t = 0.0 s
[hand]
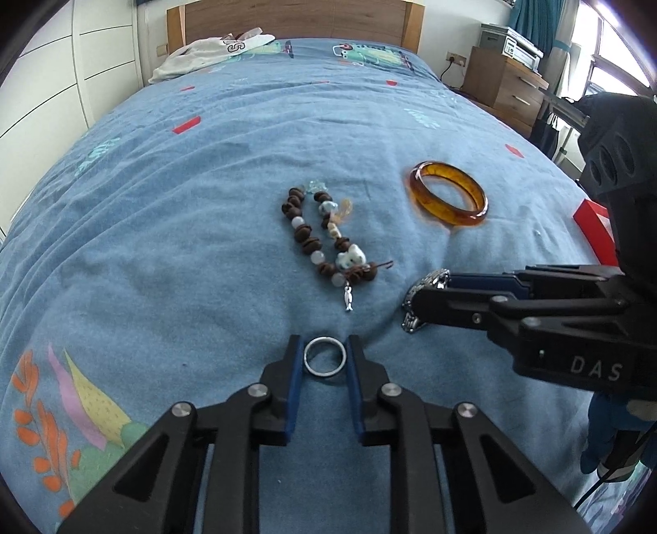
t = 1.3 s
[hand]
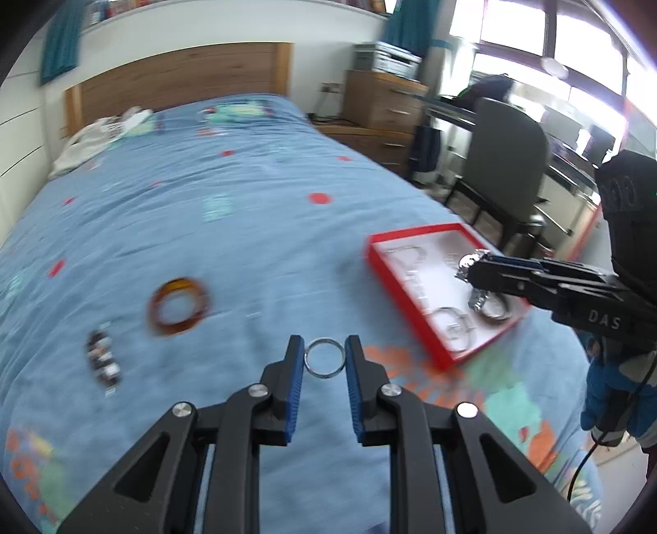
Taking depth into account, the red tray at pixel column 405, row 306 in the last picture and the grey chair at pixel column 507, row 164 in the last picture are 91.3cm apart.
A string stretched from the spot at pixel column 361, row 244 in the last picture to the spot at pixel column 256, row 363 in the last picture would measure 24.4cm.
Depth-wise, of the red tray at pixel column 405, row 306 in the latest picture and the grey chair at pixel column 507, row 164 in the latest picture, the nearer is the red tray.
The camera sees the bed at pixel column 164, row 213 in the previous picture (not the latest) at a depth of 15.2cm.
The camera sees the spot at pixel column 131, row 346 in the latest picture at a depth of 21.6cm.
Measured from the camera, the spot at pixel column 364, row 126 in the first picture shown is 25.4cm away.
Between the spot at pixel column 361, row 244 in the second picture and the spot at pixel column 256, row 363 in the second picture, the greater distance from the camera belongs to the spot at pixel column 361, row 244 in the second picture.
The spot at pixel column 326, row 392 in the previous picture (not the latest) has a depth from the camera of 10.3cm.
